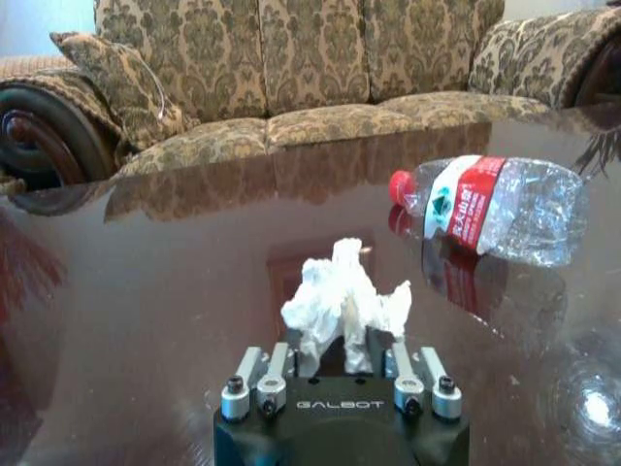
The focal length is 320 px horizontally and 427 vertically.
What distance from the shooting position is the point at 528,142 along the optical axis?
1.875 ft

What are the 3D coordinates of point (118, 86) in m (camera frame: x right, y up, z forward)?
(-0.706, 0.410, 1.136)

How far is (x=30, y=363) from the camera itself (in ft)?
0.803

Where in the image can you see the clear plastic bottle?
(490,208)

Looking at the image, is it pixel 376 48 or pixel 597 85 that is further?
pixel 376 48

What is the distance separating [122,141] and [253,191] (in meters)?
0.859

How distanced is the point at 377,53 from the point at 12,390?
1.681 m

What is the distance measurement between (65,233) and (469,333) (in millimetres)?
520

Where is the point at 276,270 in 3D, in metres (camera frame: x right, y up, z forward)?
(-0.038, -0.024, 0.316)

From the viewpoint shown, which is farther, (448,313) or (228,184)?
(228,184)

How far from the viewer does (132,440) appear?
0.605ft

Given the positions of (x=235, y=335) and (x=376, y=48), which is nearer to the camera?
(x=235, y=335)

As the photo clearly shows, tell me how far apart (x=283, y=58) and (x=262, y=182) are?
1.191 meters

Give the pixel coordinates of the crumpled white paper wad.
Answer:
(342,300)

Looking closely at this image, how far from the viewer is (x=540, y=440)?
16.2 cm

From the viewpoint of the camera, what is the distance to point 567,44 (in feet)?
3.918

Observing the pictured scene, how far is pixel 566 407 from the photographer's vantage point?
175 mm

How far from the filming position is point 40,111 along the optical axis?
967 millimetres

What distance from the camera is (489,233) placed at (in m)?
0.282
